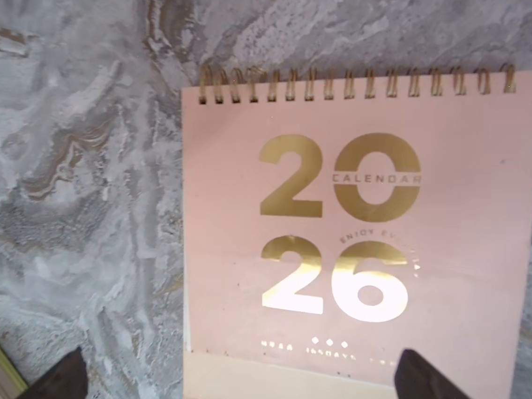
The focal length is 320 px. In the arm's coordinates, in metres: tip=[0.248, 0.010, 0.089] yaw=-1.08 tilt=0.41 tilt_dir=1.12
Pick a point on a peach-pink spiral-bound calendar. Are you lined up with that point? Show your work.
Peach-pink spiral-bound calendar: at (359, 188)
Going straight down, the gripper lands at: (270, 279)
Error right in the picture ≈ 0.040 m
Error up in the picture ≈ 0.045 m
Picture right, in the arm's axes = (cos(yaw), sin(yaw)) = (cos(-1.08), sin(-1.08)) = (0.471, -0.882)
Picture up, in the arm's axes = (-sin(yaw), cos(yaw)) = (0.882, 0.471)
Move = error right × picture right + error up × picture up = 0.040 × (0.471, -0.882) + 0.045 × (0.882, 0.471) = (0.059, -0.014) m
Goal = tip + move = (0.248, 0.010) + (0.059, -0.014) = (0.307, -0.004) m
Distance to move = √(0.059² + (-0.014)²) = 0.061 m
Lined up (within 0.02 m)? 0.061 ≥ 0.02, so no
